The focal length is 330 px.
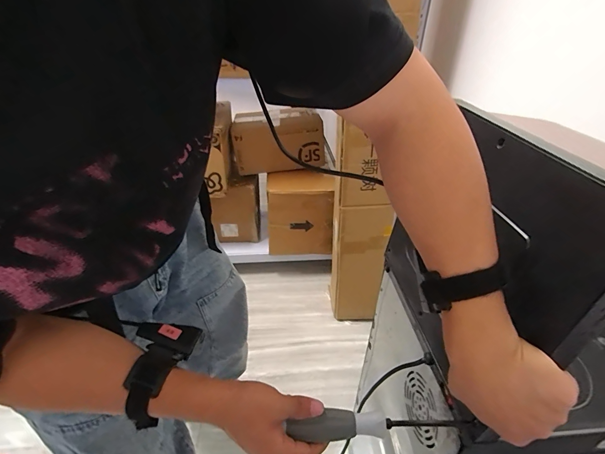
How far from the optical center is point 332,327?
1.388m

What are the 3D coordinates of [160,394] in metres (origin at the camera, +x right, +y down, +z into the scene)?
(-0.138, 0.164, 0.319)

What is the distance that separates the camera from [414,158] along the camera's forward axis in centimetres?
26.5

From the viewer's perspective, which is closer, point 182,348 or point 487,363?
point 487,363

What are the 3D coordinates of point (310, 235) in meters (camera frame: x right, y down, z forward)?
(0.034, 0.041, 1.495)

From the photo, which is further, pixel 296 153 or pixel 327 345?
pixel 296 153

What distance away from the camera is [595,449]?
40.6 cm

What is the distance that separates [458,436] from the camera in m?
0.385

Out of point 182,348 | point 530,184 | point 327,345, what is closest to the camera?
point 530,184

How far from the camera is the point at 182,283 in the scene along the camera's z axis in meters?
0.618

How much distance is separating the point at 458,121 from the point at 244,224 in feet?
4.375

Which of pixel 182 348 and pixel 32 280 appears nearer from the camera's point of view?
pixel 32 280

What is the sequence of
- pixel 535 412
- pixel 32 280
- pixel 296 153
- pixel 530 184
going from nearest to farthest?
1. pixel 32 280
2. pixel 535 412
3. pixel 530 184
4. pixel 296 153

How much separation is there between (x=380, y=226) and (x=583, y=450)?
83.2cm

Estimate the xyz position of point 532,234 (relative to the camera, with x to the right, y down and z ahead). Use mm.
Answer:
(211, 7, 300)

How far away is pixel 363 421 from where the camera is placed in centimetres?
34.9

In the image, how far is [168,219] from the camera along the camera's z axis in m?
0.328

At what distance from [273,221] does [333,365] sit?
2.077ft

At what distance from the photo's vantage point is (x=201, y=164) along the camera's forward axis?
310mm

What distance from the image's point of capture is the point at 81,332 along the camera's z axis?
13.32 inches

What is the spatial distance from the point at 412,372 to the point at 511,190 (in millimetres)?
330

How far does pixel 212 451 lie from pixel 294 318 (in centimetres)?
57.8

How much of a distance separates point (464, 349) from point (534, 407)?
2.73 inches
